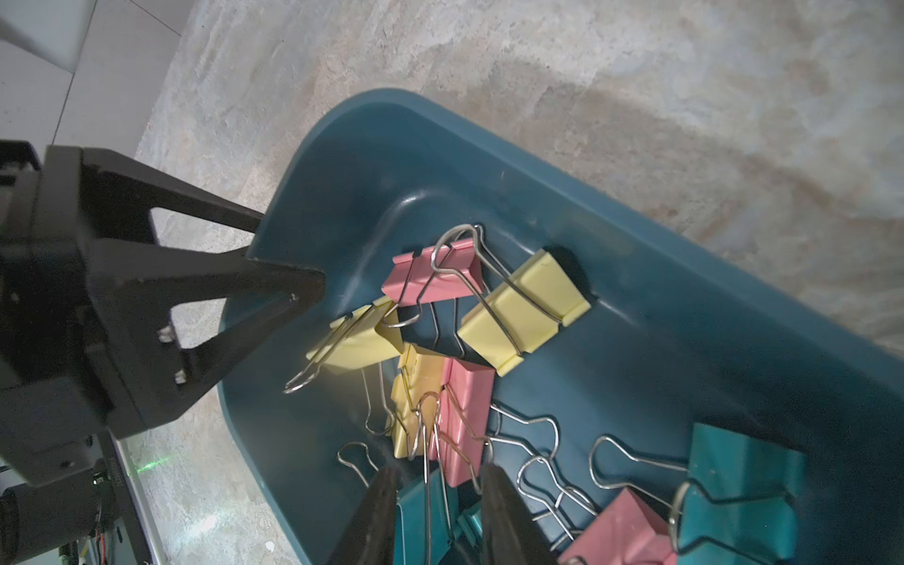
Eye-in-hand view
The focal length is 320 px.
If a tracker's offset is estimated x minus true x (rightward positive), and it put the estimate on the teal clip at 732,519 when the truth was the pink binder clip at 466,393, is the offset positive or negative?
positive
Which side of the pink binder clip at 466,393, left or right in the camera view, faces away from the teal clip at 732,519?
left
